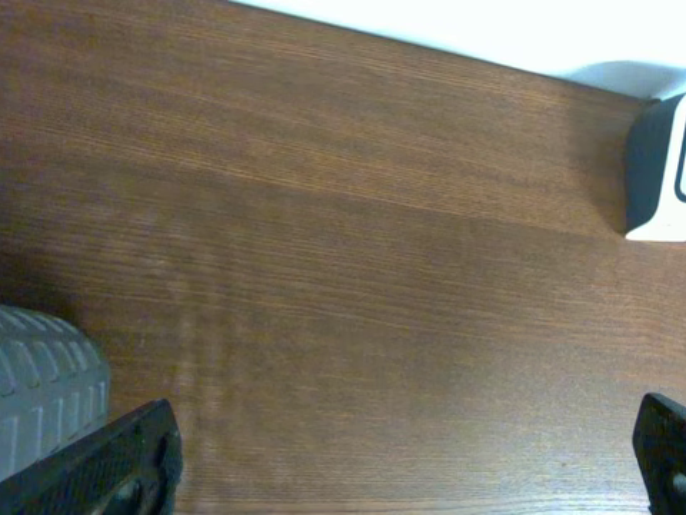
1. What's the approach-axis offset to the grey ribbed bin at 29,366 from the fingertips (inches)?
4.4 in
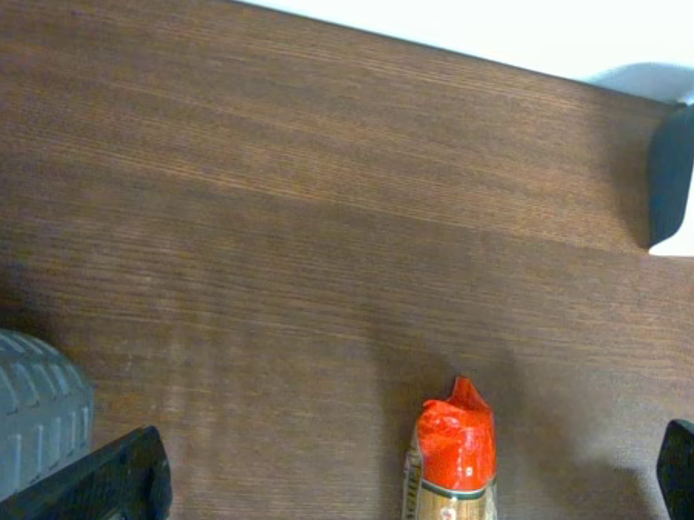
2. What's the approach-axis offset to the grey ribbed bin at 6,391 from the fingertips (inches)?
4.4 in
